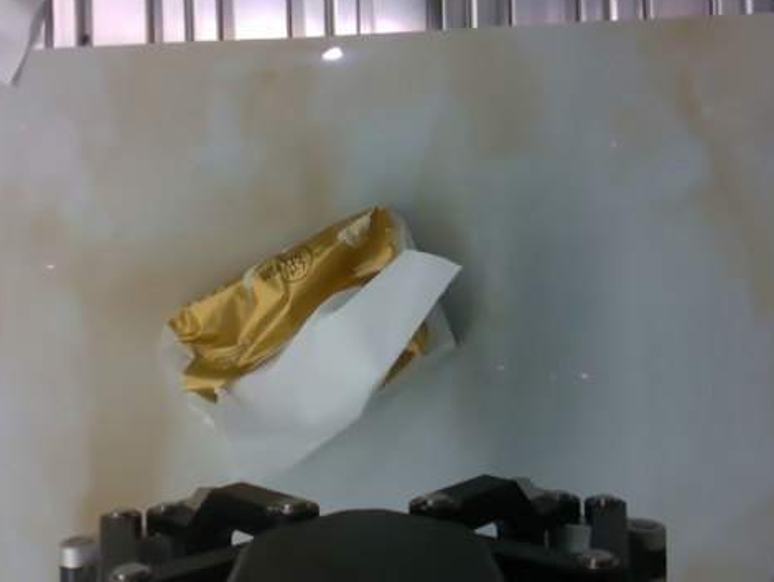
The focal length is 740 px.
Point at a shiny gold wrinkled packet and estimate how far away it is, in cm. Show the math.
Position in the image: (234, 327)
Edge pixels: (193, 357), (386, 211)
Size in pixels = √((386 − 193)² + (357 − 211)²) = 242 px
Physical size ≈ 13.2 cm
Depth = focal length × physical size / size in pixels = 740 × 13.2 / 242 = 40.4 cm
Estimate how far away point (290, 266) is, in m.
0.399
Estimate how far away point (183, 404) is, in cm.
42.4
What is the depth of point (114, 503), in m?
0.423
